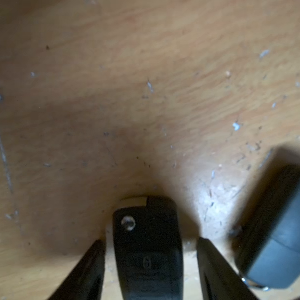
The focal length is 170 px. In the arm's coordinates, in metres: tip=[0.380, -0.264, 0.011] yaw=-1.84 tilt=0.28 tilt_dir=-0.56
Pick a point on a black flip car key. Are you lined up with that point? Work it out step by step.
Black flip car key: at (147, 249)
Spot straight below the gripper: (148, 246)
Error right in the image ≈ -0.002 m
Error up in the image ≈ 0.014 m
Image right, in the arm's axes = (cos(yaw), sin(yaw)) = (cos(-1.84), sin(-1.84)) = (-0.266, -0.964)
Image up, in the arm's axes = (-sin(yaw), cos(yaw)) = (0.964, -0.266)
Move = error right × image right + error up × image up = -0.002 × (-0.266, -0.964) + 0.014 × (0.964, -0.266) = (0.014, -0.002) m
Goal = tip + move = (0.380, -0.264) + (0.014, -0.002) = (0.394, -0.266) m
Length of the move = √(0.014² + (-0.002)²) = 0.014 m
Lined up (within 0.02 m)? 0.014 < 0.02, so yes
